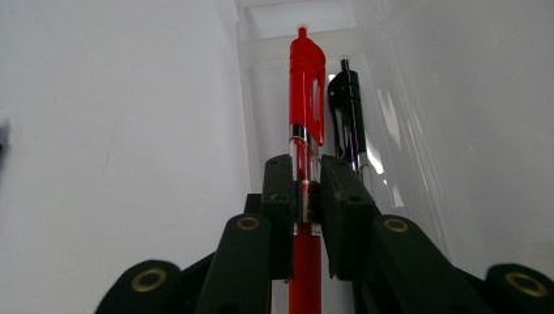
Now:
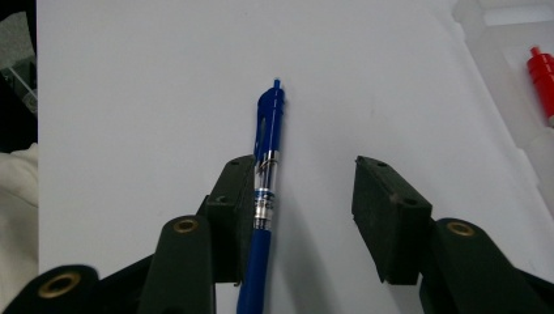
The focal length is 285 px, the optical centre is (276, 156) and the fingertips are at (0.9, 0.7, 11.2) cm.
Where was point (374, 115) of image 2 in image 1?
[108, 162]
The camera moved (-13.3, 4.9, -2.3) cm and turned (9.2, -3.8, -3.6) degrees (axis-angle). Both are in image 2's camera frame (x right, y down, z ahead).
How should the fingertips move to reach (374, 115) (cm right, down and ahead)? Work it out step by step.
Same point in image 1: (108, 162)
Lens distortion: small
Corrected for the turn = (108, 162) rotated by (-9.2, 3.8, 3.6) degrees = (129, 197)
Disparity in x = 129 - 374 = -245 px
Pixels from centre = 129 - 276 = -147 px
Depth = (focal length * move right - pixels from centre * move ahead) / disparity = (285 * (-13.3) - (-147) * (-2.3)) / (-245) = (-3790.5 - 338.1) / (-245) = -4128.6 / (-245) = 16.9 cm
Right of the camera = (x - centre x) * depth / focal length = (374 - 276) * 16.9 / 285 = 5.8 cm
Down from the camera = (y - centre y) * depth / focal length = (115 - 156) * 16.9 / 285 = -2.4 cm
Offset = (right, down, depth) - fingertips = (5.8, -2.4, 16.9) - (0.9, 0.7, 11.2) = (4.9, -3.1, 5.7) cm
Would closing now pinch that exact spot? no
